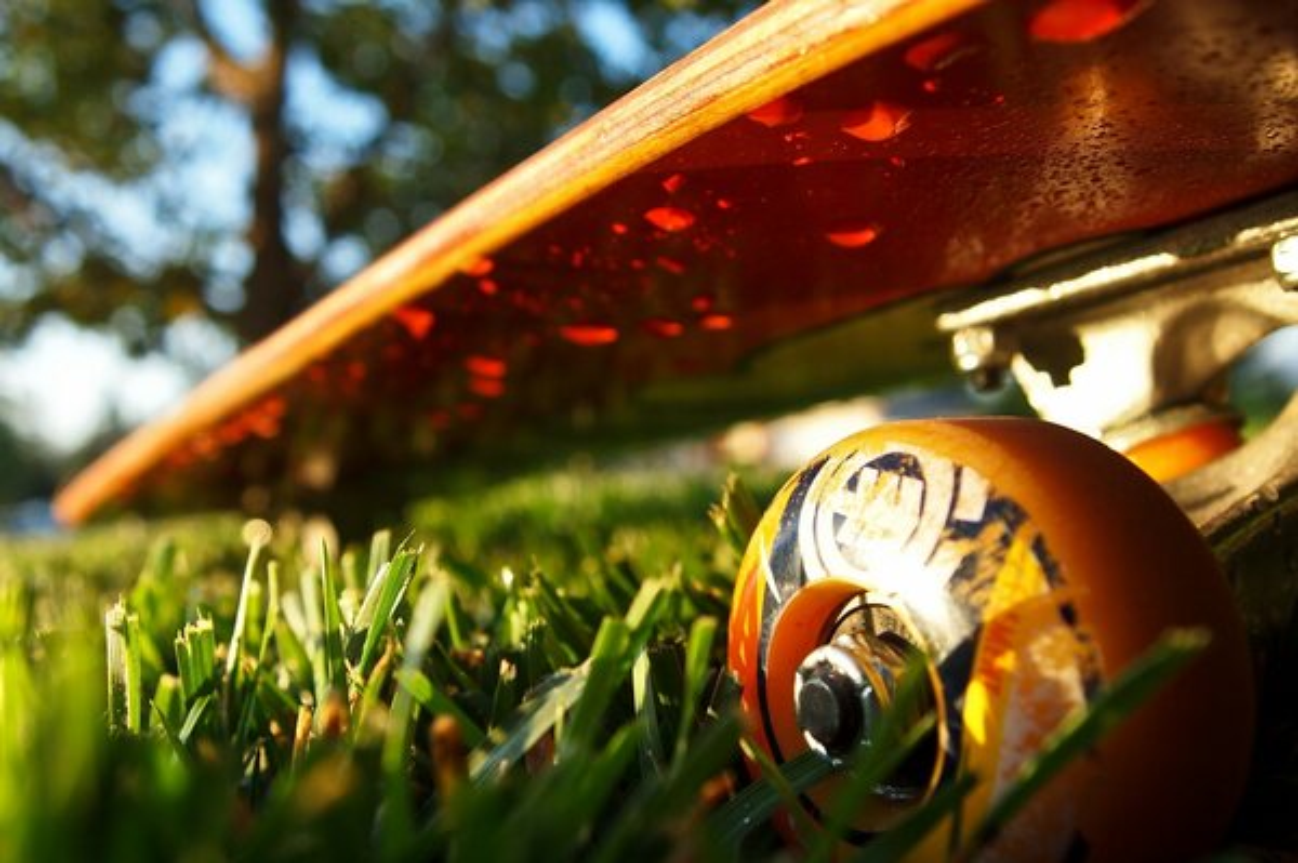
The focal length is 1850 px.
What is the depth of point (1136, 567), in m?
0.19
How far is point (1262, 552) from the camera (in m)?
0.23
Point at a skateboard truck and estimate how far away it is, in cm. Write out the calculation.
Location: (1151, 349)
Opposite edges: (944, 314), (1294, 405)
Span in the image = √((1294 - 944)² + (405 - 314)²) = 362 px
Real span ≈ 5.1 cm
Distance from the camera = focal length · real span / span in the image = 1850 · 5.1 / 362 = 26.1 cm
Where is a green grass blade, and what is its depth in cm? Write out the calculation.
Location: (245, 593)
Opposite edges: (230, 684), (260, 522)
Span in the image = √((260 - 230)² + (684 - 522)²) = 165 px
Real span ≈ 2.2 cm
Distance from the camera = focal length · real span / span in the image = 1850 · 2.2 / 165 = 24.7 cm
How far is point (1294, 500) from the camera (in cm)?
23.2
